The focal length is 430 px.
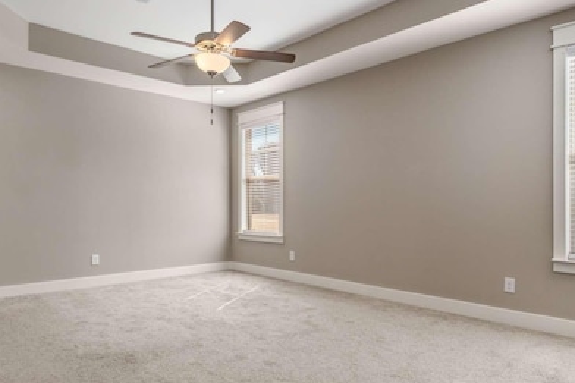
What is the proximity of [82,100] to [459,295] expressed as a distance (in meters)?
4.83

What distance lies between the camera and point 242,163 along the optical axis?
6.73m

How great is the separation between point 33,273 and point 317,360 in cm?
373

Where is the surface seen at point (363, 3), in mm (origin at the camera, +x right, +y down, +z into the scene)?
(699, -1748, 4146)

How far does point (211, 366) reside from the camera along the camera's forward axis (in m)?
2.77

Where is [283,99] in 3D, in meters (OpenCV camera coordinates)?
(-0.06, -1.27, 6.06)

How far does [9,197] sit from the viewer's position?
15.6 feet

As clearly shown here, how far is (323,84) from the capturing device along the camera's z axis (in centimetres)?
555

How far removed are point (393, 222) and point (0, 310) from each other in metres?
4.08

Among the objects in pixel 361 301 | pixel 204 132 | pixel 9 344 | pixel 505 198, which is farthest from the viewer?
pixel 204 132

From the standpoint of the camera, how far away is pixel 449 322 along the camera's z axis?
3.87 meters

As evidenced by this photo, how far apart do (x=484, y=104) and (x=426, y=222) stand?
1.23 m

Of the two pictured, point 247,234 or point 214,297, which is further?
point 247,234

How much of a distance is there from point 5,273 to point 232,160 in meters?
3.42

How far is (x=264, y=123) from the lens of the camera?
6395mm

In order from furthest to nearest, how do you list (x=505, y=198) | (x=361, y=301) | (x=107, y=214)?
(x=107, y=214)
(x=361, y=301)
(x=505, y=198)

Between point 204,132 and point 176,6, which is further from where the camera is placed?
point 204,132

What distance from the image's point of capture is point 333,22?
15.0ft

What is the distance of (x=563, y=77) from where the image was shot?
3562mm

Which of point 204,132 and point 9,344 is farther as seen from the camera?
point 204,132

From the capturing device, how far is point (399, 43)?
4.31 meters

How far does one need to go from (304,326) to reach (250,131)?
12.2 ft

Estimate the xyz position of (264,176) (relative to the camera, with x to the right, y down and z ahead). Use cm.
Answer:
(-34, -21, 642)
